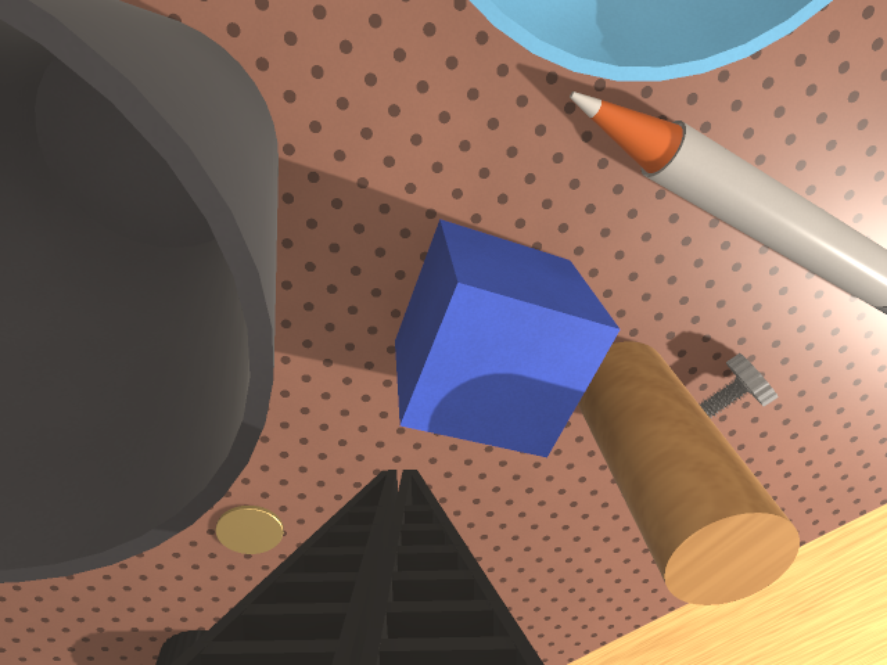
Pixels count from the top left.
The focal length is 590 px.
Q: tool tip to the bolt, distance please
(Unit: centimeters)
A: 14.7
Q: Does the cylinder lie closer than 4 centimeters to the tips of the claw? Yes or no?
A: No
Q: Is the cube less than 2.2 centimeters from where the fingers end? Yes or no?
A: No
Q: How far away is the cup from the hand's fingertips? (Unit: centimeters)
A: 9.5
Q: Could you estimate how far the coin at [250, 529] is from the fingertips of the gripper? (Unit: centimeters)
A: 14.7
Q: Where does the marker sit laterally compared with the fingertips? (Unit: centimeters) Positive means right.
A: 9.1
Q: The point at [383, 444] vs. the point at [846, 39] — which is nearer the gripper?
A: point at [383, 444]
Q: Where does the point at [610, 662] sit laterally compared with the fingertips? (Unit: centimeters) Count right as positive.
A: 9.4
